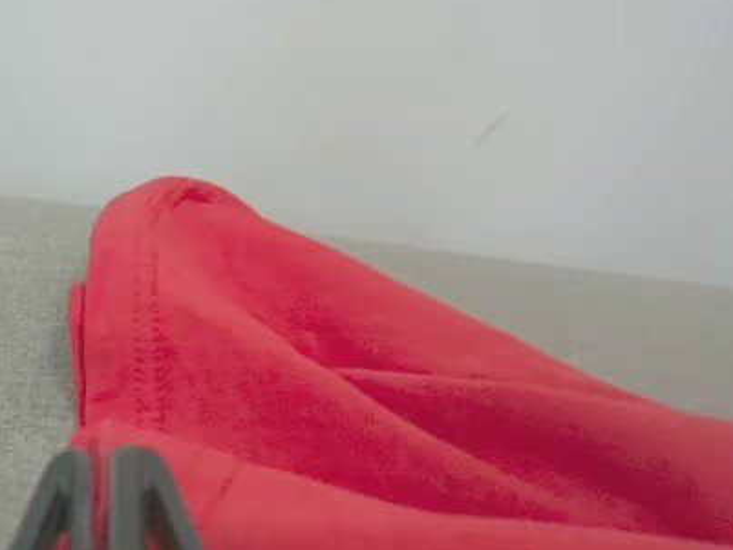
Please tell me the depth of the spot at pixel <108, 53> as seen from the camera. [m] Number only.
0.446
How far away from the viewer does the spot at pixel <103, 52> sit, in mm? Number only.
446
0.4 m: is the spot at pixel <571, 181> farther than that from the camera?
yes
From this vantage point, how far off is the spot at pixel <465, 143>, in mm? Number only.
521
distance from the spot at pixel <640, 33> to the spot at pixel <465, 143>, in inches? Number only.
3.7
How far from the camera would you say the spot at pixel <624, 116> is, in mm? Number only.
538
